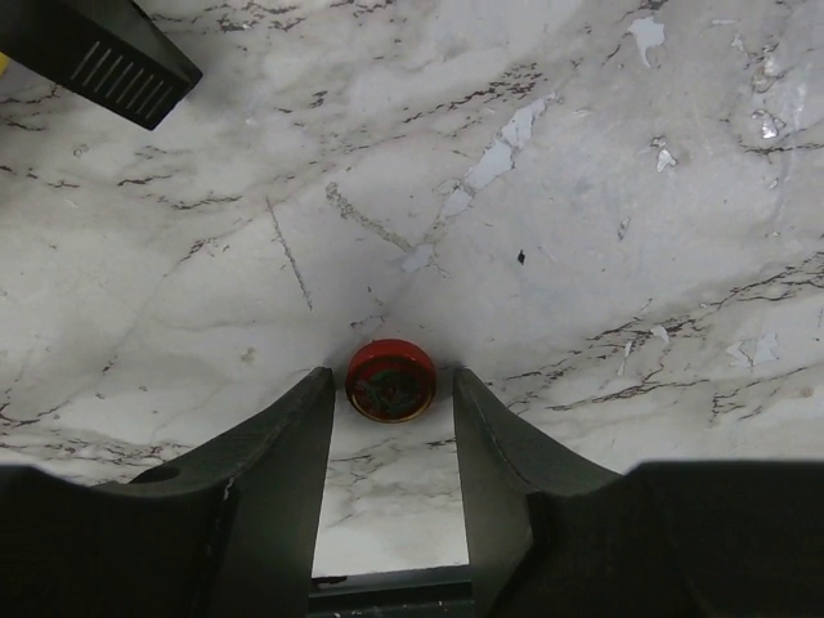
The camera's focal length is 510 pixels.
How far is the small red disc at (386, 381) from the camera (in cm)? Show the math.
Real size ≈ 2.5 cm
Edges: (346, 381), (435, 381)
Apparent size = 435 - 346 = 89 px
Distance from the camera = focal length × real size / apparent size = 510 × 2.5 / 89 = 14.3 cm
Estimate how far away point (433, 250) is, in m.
0.131
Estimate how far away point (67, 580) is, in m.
0.041
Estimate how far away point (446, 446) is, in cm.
16.5
